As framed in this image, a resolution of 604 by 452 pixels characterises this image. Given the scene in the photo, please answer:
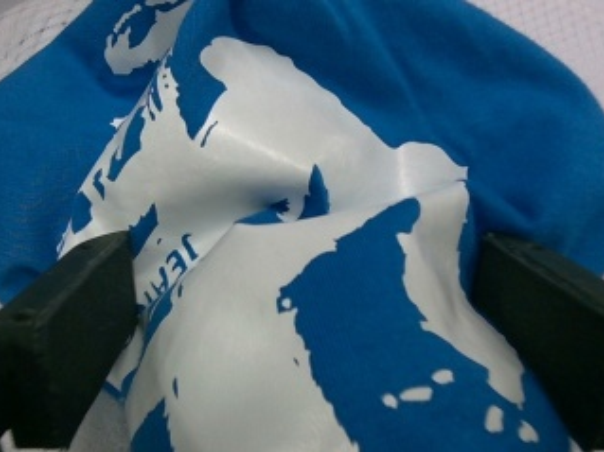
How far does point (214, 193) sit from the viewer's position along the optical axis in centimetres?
8.4

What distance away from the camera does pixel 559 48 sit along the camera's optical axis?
19.7 cm

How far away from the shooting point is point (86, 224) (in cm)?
8.7

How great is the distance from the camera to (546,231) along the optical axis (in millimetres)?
89

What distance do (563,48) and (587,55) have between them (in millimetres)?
11

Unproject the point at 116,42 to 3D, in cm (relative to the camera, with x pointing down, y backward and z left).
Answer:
(-4.5, -9.7, 4.5)

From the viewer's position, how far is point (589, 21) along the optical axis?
0.214 metres

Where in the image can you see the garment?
(322, 114)

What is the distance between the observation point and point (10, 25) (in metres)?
0.147

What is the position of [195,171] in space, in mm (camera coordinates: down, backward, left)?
(-11, -83, 22)

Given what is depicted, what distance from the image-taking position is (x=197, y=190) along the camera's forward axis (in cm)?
8.3

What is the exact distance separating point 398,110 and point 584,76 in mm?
139

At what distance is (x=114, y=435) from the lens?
0.075 metres
